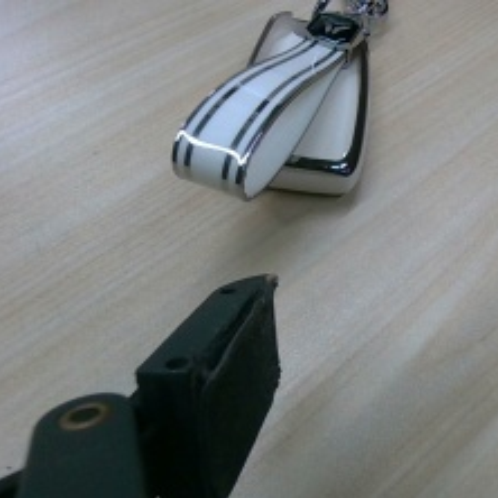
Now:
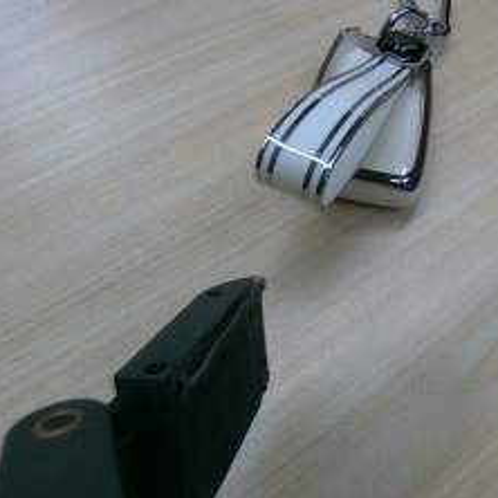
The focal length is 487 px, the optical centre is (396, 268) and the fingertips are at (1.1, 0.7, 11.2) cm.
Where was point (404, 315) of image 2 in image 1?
[349, 302]
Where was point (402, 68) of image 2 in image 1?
[334, 50]
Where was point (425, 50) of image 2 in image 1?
[358, 31]
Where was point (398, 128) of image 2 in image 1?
[334, 113]
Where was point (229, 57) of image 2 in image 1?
[158, 53]
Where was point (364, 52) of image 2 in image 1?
[297, 37]
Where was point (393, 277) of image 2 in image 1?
[336, 265]
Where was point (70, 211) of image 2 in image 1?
out of view
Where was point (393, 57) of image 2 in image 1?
[325, 39]
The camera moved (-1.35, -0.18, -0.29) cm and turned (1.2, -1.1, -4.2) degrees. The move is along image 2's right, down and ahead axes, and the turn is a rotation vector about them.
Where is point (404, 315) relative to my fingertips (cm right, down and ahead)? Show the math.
In image 1: (349, 302)
Lens distortion: small
Without the rotation = (349, 302) rotated by (-1.2, 1.1, 4.2) degrees = (356, 309)
Shift in x = 356 - 404 = -48 px
Pixels from centre = 356 - 396 = -40 px
Depth = (focal length · move right - pixels from centre · move ahead) / shift = (487 · (-1.35) - (-40) · (-0.29)) / (-48) = (-657.45 - 11.6) / (-48) = -669.05 / (-48) = 13.9 cm
Right of the camera = (x - centre x) · depth / focal length = (404 - 396) · 13.9 / 487 = 0.2 cm
Down from the camera = (y - centre y) · depth / focal length = (315 - 268) · 13.9 / 487 = 1.3 cm
From the fingertips = (right, down, depth) - fingertips = (0.2, 1.3, 13.9) - (1.1, 0.7, 11.2) = (-0.9, 0.6, 2.7) cm
Between the fingers? no
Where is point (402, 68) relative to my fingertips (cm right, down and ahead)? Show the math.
In image 1: (334, 50)
Lens distortion: small
Without the rotation = (334, 50) rotated by (-1.2, 1.1, 4.2) degrees = (360, 59)
Shift in x = 360 - 402 = -42 px
Pixels from centre = 360 - 396 = -36 px
Depth = (focal length · move right - pixels from centre · move ahead) / shift = (487 · (-1.35) - (-36) · (-0.29)) / (-42) = (-657.45 - 10.44) / (-42) = -667.89 / (-42) = 15.9 cm
Right of the camera = (x - centre x) · depth / focal length = (402 - 396) · 15.9 / 487 = 0.2 cm
Down from the camera = (y - centre y) · depth / focal length = (68 - 268) · 15.9 / 487 = -6.5 cm
From the fingertips = (right, down, depth) - fingertips = (0.2, -6.5, 15.9) - (1.1, 0.7, 11.2) = (-0.9, -7.2, 4.7) cm
Between the fingers? no
